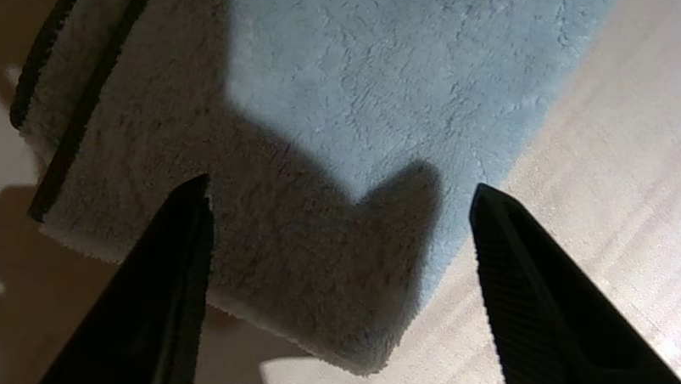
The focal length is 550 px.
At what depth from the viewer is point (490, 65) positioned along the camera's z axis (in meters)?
0.148

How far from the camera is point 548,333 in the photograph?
0.088m

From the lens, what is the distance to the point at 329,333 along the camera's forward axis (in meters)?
0.148

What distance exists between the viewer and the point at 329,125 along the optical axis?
0.141m

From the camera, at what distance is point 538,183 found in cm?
18.4

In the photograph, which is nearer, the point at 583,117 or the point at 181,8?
the point at 181,8

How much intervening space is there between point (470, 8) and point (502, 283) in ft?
0.237

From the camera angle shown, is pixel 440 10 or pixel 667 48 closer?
pixel 440 10

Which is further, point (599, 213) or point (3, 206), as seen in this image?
point (599, 213)

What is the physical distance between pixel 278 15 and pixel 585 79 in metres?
0.104

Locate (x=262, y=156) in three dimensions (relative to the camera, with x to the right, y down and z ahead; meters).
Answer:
(-0.020, -0.009, 0.139)

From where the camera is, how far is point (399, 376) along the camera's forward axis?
0.184 m

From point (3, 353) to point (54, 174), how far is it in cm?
7.1

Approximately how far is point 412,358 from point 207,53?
0.117 meters

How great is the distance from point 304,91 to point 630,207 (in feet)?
0.398

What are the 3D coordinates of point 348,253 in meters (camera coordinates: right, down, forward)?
(0.002, 0.016, 0.146)

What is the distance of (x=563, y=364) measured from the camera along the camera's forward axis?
8.2 cm

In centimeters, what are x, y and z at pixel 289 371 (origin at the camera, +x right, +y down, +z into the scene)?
(-1.7, 5.9, 17.8)

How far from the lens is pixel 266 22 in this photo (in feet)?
0.440

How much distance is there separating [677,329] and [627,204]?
0.051 meters

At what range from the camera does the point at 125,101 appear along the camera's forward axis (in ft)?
0.429
